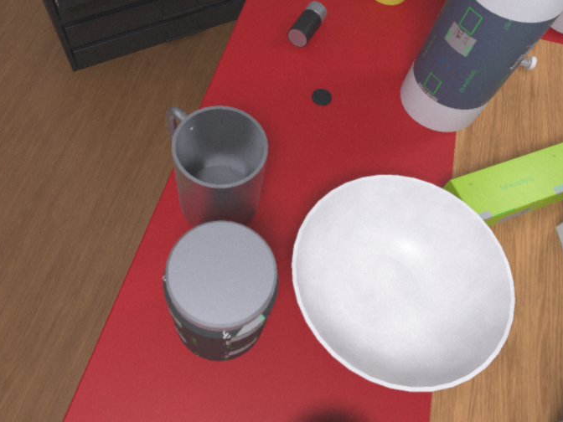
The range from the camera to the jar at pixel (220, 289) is 31.4 cm.
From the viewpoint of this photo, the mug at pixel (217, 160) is 48.5 cm away.
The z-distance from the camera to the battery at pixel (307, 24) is 55.9 cm.
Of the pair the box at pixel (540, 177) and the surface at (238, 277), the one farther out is the box at pixel (540, 177).
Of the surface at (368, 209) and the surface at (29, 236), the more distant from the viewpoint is the surface at (29, 236).
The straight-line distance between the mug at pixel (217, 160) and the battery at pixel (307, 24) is 19.7 cm.
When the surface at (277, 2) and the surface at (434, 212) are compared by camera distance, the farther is the surface at (277, 2).
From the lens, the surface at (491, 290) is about 43.0 cm away.
